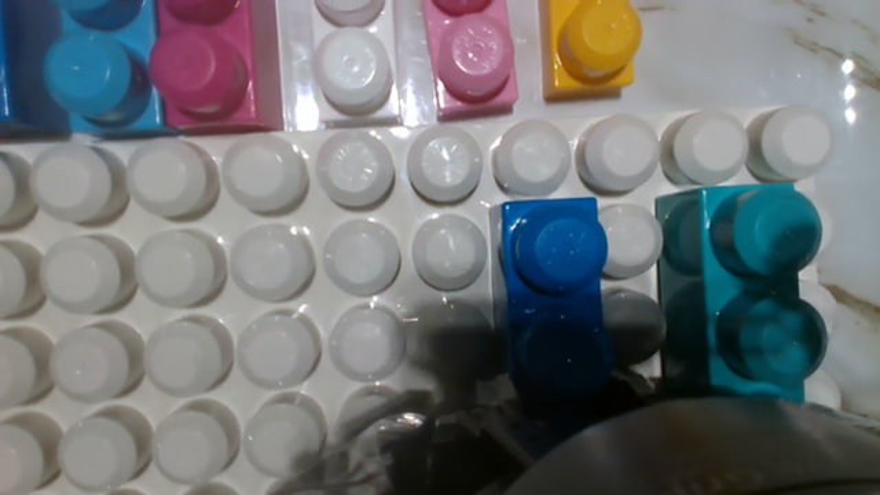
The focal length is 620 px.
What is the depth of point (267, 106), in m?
0.225
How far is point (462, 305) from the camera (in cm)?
23.3
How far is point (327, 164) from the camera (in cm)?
21.8
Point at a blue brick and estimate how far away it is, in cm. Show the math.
Position in the image: (553, 297)
Opposite edges: (548, 199), (560, 401)
Size in pixels = sqrt((560 - 548)^2 + (401 - 199)^2) = 202 px
Actual size: about 6.0 cm
Depth = focal length * actual size / size in pixels = 620 * 6.0 / 202 = 18.4 cm
